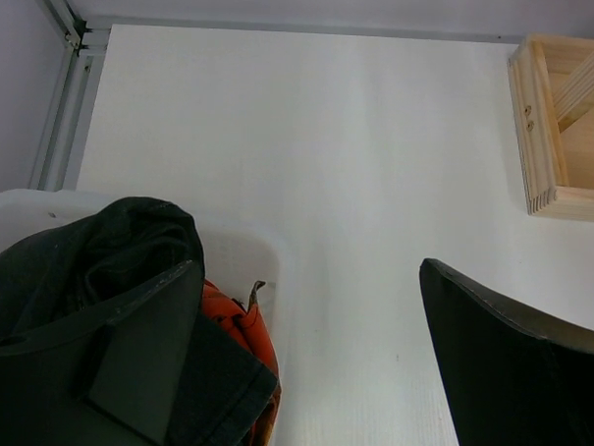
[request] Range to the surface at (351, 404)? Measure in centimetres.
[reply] Depth: 36.6 cm.
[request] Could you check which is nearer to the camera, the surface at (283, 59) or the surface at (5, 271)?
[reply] The surface at (5, 271).
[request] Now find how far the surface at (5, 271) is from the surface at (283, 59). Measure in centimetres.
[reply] Best guess: 40.4 cm.
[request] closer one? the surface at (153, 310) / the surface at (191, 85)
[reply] The surface at (153, 310) is nearer the lens.
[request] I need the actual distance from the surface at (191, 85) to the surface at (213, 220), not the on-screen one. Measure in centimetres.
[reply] roughly 24.8 cm
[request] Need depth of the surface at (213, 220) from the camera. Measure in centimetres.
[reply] The camera is 31.9 cm from the surface at (213, 220).
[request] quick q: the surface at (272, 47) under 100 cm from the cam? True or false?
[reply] True.
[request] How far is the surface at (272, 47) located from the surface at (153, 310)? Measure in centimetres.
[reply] About 48.2 cm apart.
